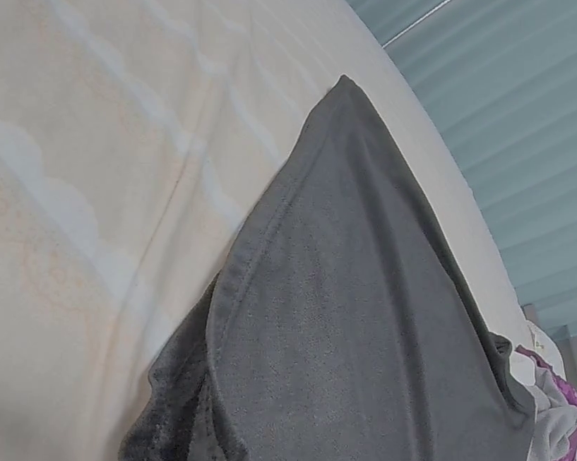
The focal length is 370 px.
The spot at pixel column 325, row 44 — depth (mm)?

528 mm.

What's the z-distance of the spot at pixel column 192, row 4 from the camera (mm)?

263 mm.

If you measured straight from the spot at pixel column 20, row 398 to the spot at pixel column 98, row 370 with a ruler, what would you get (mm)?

25 mm.

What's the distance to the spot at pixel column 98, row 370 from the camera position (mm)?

92 mm.

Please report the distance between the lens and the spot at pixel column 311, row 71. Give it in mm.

385 mm.

